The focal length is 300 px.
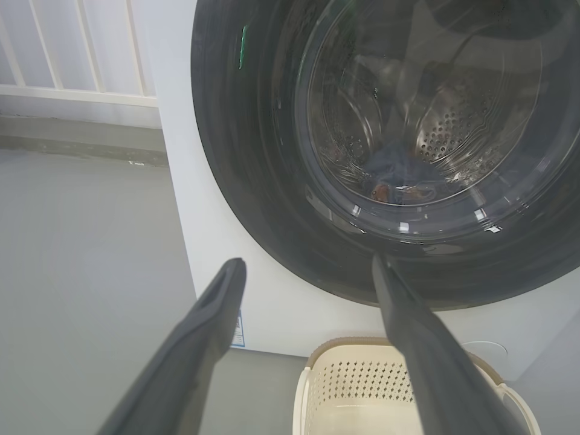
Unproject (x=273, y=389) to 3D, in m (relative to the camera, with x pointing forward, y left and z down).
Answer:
(0.502, 0.028, 0.299)

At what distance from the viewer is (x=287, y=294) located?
1.603ft

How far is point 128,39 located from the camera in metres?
1.080

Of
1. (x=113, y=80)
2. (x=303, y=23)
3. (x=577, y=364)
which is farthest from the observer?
(x=113, y=80)

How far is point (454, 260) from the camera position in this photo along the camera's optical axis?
1.252 ft

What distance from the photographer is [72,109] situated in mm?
1296

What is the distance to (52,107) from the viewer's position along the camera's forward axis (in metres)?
1.300

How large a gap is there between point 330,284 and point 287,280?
3.01 inches

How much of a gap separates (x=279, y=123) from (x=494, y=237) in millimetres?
309

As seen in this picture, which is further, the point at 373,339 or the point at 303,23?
the point at 373,339

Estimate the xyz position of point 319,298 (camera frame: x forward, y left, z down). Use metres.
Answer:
(0.477, -0.048, 0.133)

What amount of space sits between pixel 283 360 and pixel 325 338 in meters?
0.096

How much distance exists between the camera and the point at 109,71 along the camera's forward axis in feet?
3.791

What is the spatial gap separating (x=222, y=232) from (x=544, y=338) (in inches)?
20.96

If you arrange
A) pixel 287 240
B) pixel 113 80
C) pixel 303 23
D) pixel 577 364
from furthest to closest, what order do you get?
pixel 113 80
pixel 577 364
pixel 287 240
pixel 303 23

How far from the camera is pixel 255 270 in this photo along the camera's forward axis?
47.3 centimetres

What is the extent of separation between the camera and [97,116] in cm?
130.5

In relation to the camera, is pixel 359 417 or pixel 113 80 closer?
pixel 359 417

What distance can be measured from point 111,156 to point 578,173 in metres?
1.362

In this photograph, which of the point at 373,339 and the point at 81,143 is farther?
the point at 81,143

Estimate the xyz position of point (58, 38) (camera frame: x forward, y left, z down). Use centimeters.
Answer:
(110.6, 81.4, -63.1)

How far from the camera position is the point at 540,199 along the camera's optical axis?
0.328 m

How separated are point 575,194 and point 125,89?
1.371 metres
